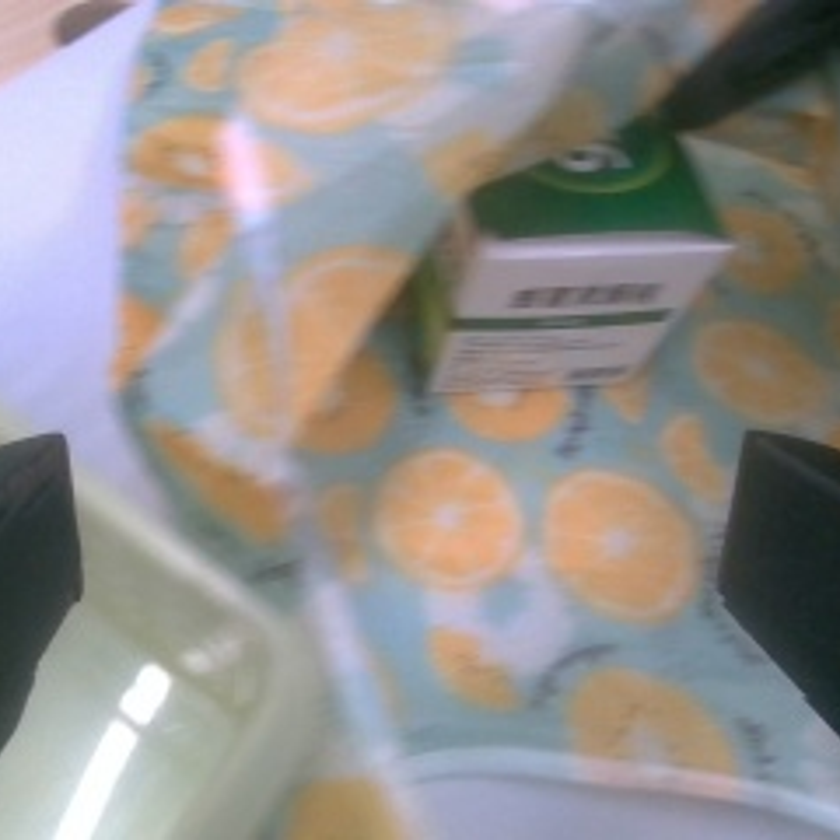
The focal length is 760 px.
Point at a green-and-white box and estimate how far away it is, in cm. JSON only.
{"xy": [579, 253], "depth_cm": 20.7}
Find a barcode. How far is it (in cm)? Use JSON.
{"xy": [617, 292], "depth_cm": 22.3}
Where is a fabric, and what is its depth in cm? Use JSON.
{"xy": [477, 530], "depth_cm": 24.2}
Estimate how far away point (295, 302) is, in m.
0.149
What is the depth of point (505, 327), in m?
0.232
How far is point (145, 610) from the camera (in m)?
0.185
